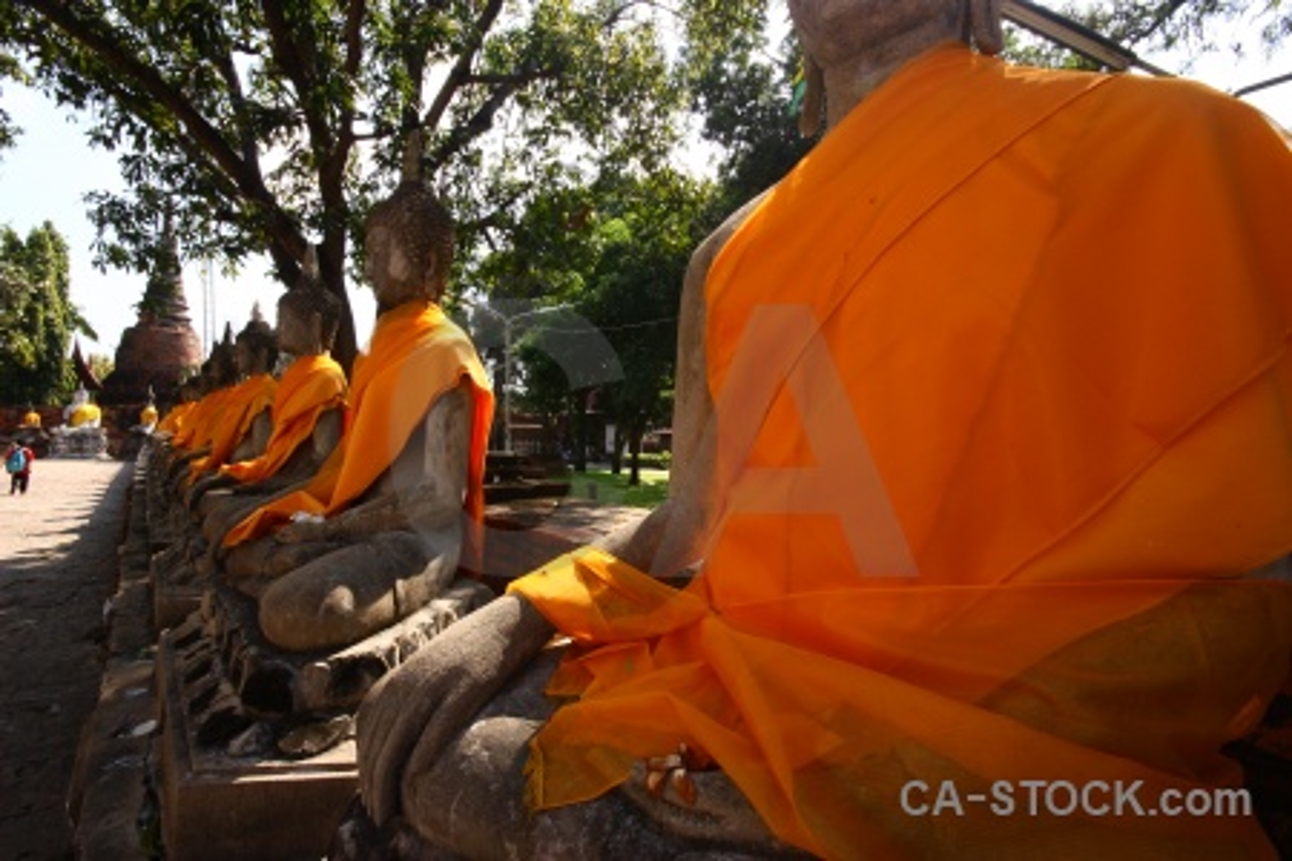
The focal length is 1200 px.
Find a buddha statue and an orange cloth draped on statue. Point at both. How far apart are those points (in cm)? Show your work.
Buddha statue: at (380, 457), depth ≈ 377.2 cm
Orange cloth draped on statue: at (391, 417), depth ≈ 375.4 cm
Offset across the image ≈ 13.2 cm
Depth offset = 377.2 - 375.4 = 1.8 cm
Straight-line distance = √(offset across the image² + depth offset²) = √(13.2² + 1.8²) = 13.3 cm
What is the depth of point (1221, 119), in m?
1.96
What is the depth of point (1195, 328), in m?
1.89
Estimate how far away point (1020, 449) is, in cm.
194.4
